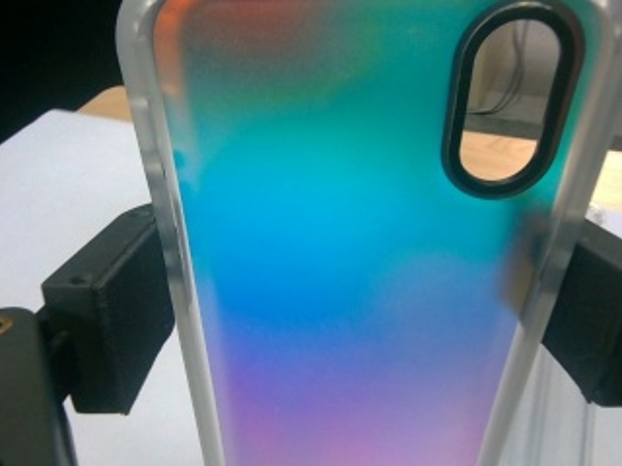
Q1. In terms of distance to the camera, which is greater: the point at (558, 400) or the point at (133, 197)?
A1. The point at (133, 197)

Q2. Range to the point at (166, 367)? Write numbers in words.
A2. Thirty centimetres

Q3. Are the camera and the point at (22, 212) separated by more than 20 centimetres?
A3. Yes

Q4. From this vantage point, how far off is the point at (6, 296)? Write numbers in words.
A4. Thirty-seven centimetres

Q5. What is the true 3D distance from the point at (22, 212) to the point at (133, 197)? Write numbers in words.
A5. Thirteen centimetres

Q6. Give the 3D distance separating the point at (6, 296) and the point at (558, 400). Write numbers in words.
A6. Forty-three centimetres

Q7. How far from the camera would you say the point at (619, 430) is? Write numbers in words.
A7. Twenty-two centimetres

